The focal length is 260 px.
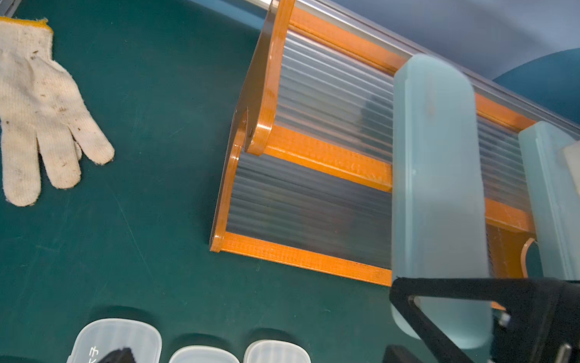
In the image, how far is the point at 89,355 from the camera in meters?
0.19

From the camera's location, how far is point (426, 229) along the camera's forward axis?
191 millimetres

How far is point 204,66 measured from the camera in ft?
1.22

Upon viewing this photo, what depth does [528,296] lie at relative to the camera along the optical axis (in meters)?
0.12

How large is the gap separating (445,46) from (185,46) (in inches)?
16.26

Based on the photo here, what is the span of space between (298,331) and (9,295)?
28.6 centimetres

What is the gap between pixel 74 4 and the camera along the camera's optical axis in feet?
1.06

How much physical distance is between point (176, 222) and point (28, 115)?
181mm

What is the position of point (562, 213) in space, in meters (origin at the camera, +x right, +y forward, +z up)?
(0.246, 0.266, -0.028)

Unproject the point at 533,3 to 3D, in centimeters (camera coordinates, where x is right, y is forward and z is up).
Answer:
(33.4, 42.9, 22.9)

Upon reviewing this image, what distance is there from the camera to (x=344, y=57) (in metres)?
0.25

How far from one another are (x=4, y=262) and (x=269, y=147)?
0.26m

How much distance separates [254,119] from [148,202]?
0.17 metres

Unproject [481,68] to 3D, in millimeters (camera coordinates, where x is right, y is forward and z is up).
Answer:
(322, 505, 177)

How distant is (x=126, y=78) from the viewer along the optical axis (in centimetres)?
31.6

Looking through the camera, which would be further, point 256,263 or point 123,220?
point 256,263

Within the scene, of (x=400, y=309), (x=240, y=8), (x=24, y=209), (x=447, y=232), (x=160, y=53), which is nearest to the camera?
(x=400, y=309)

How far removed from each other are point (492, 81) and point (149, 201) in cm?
56.5

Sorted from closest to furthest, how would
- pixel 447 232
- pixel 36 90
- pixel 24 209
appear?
pixel 447 232, pixel 24 209, pixel 36 90

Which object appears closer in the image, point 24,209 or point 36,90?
point 24,209

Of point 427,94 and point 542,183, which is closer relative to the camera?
point 427,94

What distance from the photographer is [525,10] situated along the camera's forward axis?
1.428 feet

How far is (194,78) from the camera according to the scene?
35.7 cm
